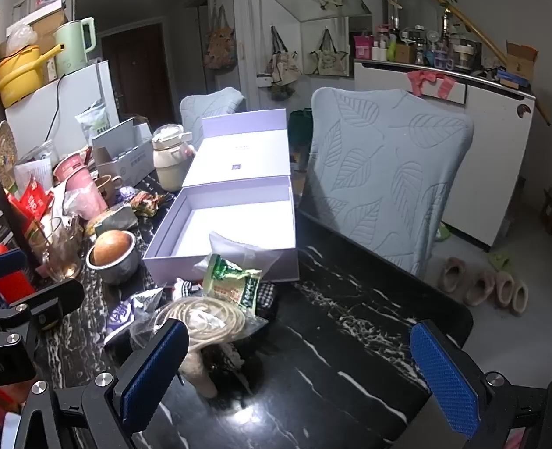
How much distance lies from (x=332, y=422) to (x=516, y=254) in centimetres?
181.3

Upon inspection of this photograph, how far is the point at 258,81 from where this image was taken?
197.2cm

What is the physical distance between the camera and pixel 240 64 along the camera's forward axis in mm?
1873

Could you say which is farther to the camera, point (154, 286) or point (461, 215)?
point (461, 215)

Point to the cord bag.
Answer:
(204, 319)

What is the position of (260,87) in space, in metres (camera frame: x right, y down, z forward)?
(-0.143, -1.127, 2.013)

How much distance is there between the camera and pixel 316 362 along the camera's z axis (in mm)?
266

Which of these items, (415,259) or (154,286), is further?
(415,259)

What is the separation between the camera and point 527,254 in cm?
120.7

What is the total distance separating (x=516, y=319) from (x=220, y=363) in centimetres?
148.9

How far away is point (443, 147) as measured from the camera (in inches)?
18.89

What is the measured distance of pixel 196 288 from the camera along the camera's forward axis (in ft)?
1.000

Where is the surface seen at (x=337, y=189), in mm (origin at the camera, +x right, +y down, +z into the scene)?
(162, -95, 701)

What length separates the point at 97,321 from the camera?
33.5 cm

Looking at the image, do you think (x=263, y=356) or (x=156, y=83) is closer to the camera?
(x=263, y=356)

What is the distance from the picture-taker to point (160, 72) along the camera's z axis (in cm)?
323.6

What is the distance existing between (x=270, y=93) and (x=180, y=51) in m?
1.979

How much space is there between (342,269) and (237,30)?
208.0cm
